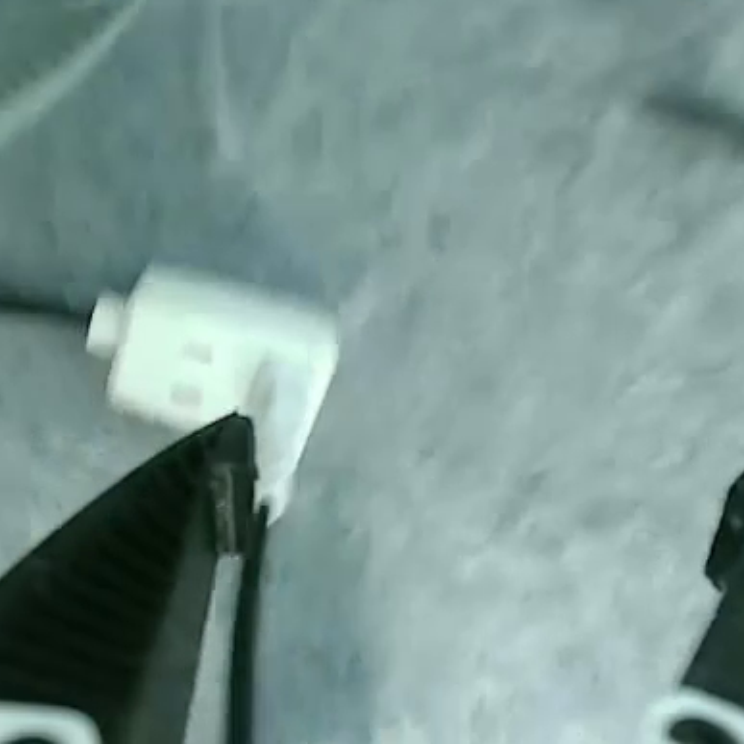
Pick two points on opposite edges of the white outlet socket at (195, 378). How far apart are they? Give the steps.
Physical size ≈ 5.6 cm
Endpoints: (87, 339), (313, 421)
Apparent size = √((313 - 87)² + (421 - 339)²) = 240 px
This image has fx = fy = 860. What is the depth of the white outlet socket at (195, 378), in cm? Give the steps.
Distance = focal length × physical size / apparent size = 860 × 5.6 / 240 = 20.1 cm
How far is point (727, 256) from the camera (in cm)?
20.1
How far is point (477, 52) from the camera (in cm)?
18.0
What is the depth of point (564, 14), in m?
0.176
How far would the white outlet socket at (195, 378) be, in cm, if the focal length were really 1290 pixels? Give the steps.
Distance = focal length × physical size / apparent size = 1290 × 5.6 / 240 = 30.1 cm
